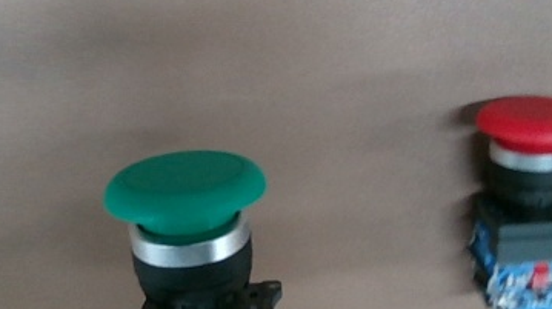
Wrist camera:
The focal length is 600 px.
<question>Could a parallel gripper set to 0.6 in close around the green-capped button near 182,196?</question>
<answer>No.</answer>
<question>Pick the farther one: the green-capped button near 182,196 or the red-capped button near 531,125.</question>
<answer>red-capped button</answer>
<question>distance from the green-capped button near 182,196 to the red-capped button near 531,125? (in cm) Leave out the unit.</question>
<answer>12.7</answer>
